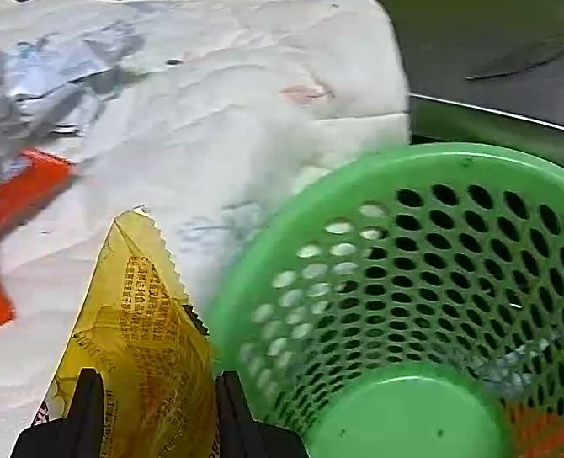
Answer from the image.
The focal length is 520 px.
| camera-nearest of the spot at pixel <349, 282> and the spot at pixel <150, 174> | The spot at pixel <150, 174> |
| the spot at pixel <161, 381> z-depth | 10 cm |
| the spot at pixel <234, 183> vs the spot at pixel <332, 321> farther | The spot at pixel <332, 321> |
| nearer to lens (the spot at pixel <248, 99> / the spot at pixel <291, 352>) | The spot at pixel <248, 99> |
